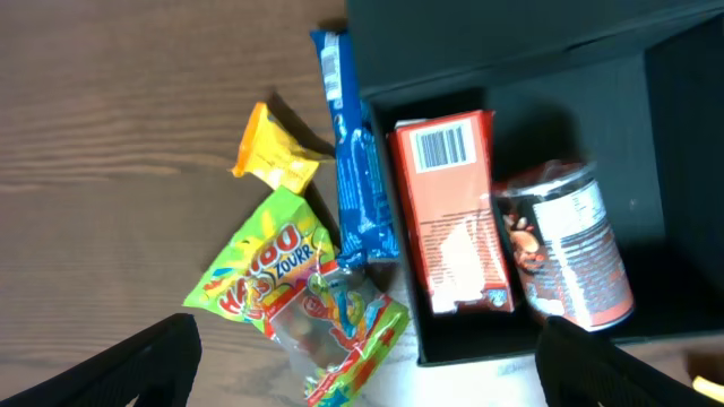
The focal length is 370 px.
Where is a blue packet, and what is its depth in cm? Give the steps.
Position in the image: (365, 216)
Opposite edges: (341, 33), (368, 259)
Apparent span = √((368 - 341)² + (259 - 33)²) = 228 px
Physical span ≈ 17.0 cm
Depth = focal length × physical span / apparent span = 370 × 17.0 / 228 = 27.6 cm
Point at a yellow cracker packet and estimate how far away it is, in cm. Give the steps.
Position in the image: (275, 158)
Opposite edges: (243, 137), (318, 166)
Apparent span = √((318 - 243)² + (166 - 137)²) = 80 px
Physical span ≈ 6.3 cm
Depth = focal length × physical span / apparent span = 370 × 6.3 / 80 = 29.1 cm
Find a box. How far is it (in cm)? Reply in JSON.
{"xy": [600, 85], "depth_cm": 26.9}
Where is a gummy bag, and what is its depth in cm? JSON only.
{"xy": [279, 248], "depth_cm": 30.2}
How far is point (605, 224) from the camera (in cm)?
22.7
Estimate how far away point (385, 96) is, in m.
0.229
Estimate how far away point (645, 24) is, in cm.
19.2
